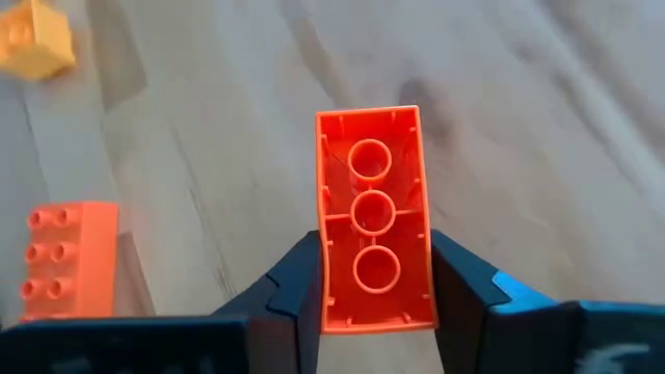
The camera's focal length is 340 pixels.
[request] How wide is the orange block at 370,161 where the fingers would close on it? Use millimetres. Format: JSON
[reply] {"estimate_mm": 30}
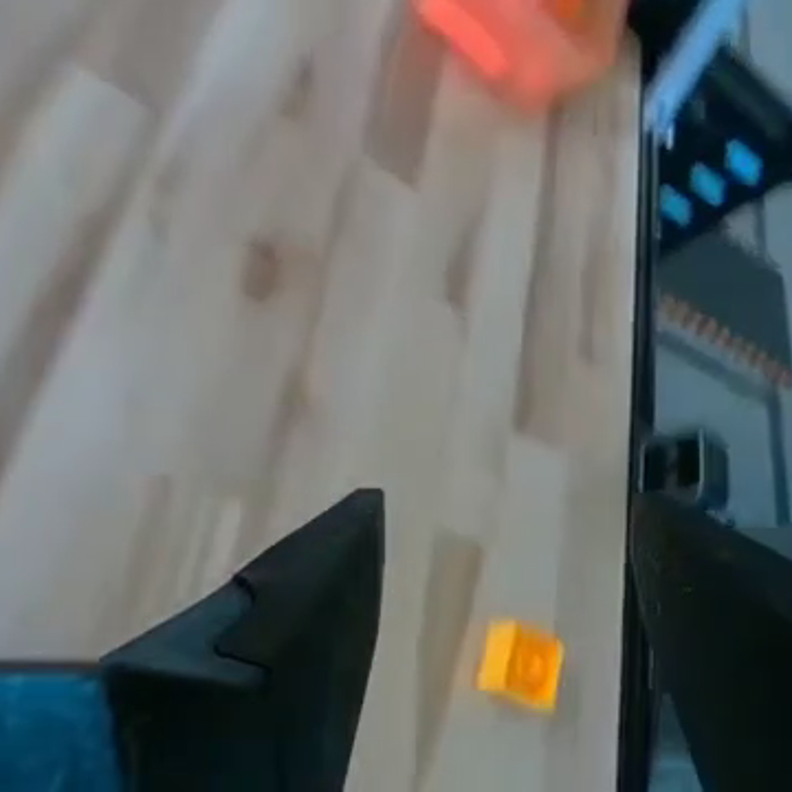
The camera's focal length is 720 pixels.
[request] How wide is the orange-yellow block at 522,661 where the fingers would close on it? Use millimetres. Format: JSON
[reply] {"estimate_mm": 37}
